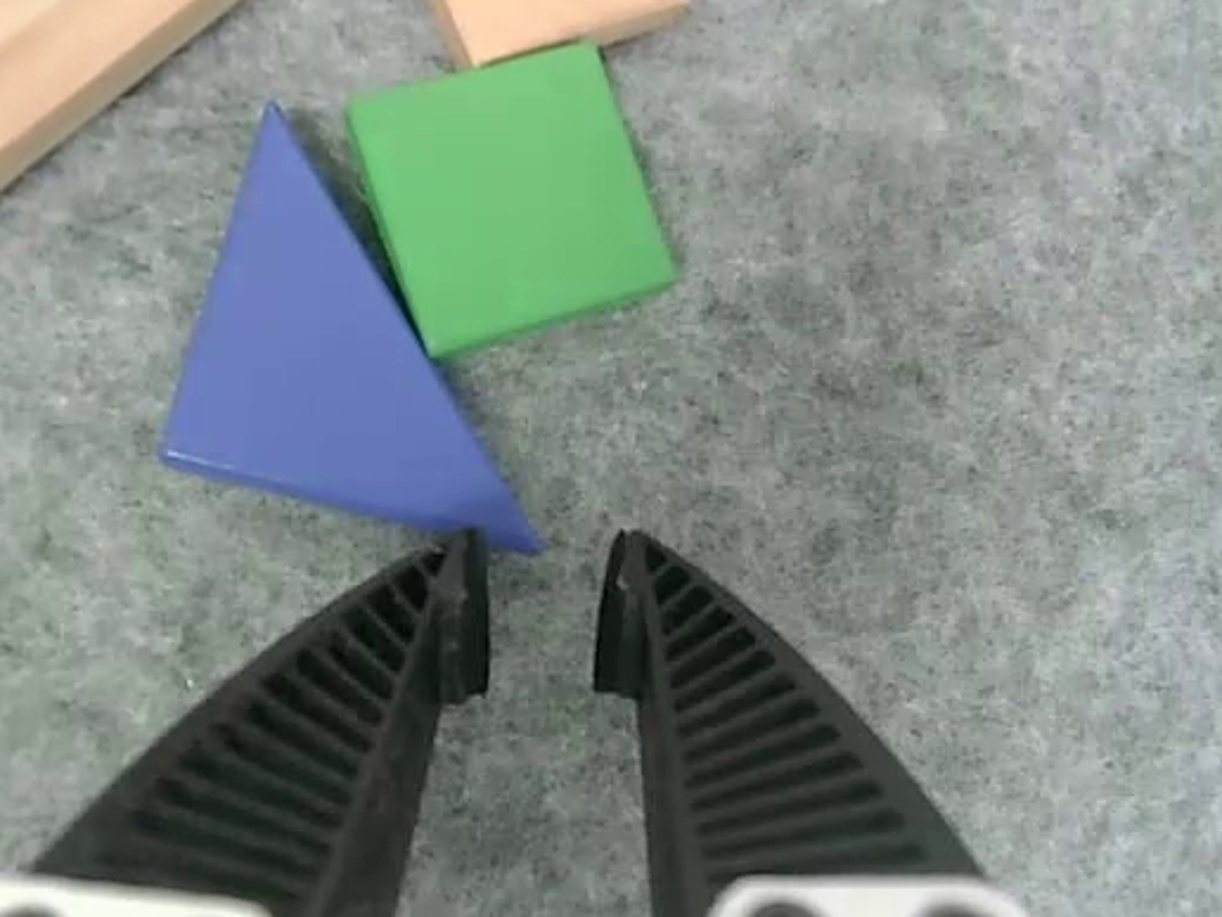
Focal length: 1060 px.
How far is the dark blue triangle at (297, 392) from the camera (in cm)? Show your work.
Physical size ≈ 3.3 cm
Edge pixels: (177, 466), (409, 324)
Size in pixels = √((409 − 177)² + (466 − 324)²) = 272 px
Distance = focal length × physical size ÷ size in pixels = 1060 × 3.3 ÷ 272 = 12.9 cm
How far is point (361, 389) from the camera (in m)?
0.136
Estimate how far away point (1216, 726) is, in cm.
16.9
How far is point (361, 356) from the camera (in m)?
0.136
